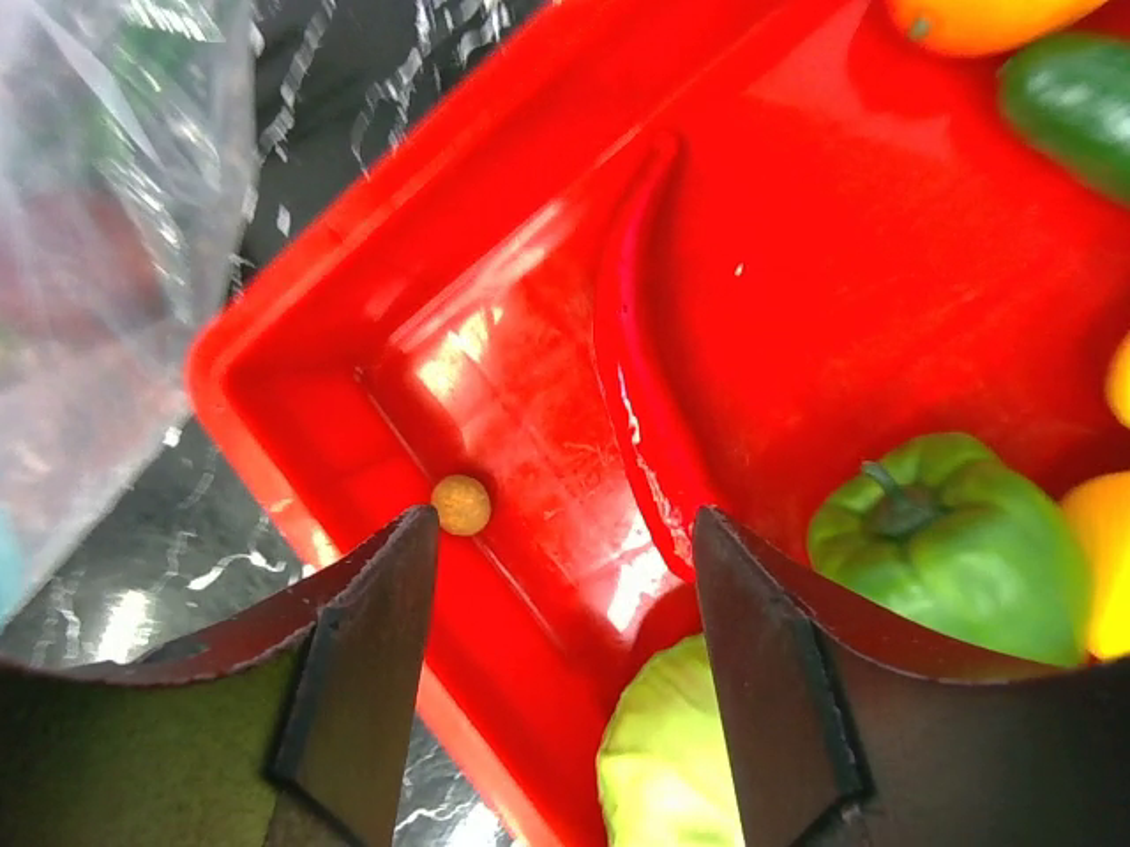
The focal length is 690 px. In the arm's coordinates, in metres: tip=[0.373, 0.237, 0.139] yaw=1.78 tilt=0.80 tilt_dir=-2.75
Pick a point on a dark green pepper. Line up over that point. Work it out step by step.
Dark green pepper: pixel (1065, 87)
Going straight down, the gripper lands at: (618, 462)
Offset right in the image ≈ 0.132 m
Offset up in the image ≈ 0.113 m
Image right, in the arm's axes = (cos(yaw), sin(yaw)) = (cos(1.78), sin(1.78)) = (-0.208, 0.978)
Image up, in the arm's axes = (-sin(yaw), cos(yaw)) = (-0.978, -0.208)
Move = offset right × image right + offset up × image up = 0.132 × (-0.208, 0.978) + 0.113 × (-0.978, -0.208) = (-0.138, 0.106) m
New position = tip + move = (0.373, 0.237) + (-0.138, 0.106) = (0.235, 0.343) m
Distance to move = √((-0.138)² + 0.106²) = 0.174 m
Lined up to begin with (within 0.02 m)? 0.174 ≥ 0.02, so no
